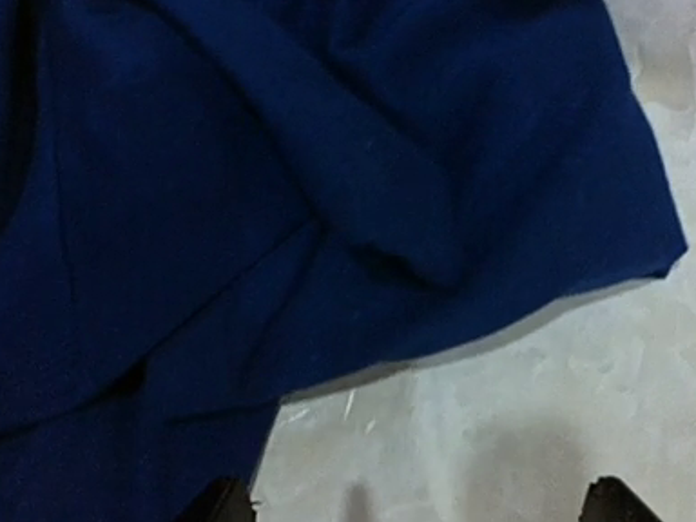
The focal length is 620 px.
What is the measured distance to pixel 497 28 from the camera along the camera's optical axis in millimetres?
184

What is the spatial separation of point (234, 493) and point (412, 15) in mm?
155

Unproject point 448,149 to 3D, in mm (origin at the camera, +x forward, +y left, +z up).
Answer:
(179, -30, 33)

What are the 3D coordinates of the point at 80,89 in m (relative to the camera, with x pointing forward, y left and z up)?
(0.196, 0.094, 0.057)

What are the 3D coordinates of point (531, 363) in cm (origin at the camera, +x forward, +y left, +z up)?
(18.5, -5.6, -3.3)

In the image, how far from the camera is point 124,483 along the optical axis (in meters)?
0.17

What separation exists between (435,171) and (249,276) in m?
0.06

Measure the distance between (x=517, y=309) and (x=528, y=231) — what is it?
0.072ft

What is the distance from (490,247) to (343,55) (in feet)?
0.25

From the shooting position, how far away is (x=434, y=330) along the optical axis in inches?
6.63

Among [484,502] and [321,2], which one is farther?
[321,2]

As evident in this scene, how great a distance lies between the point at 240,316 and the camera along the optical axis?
0.579ft

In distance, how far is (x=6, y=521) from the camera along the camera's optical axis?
173 millimetres

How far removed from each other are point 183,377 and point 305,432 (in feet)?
0.13

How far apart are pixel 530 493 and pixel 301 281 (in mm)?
94

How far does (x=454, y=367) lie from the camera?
0.611 feet

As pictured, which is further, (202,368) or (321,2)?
(321,2)

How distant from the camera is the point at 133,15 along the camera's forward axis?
195 millimetres

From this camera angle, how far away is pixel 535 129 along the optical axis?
171 millimetres

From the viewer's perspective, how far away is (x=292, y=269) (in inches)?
6.97
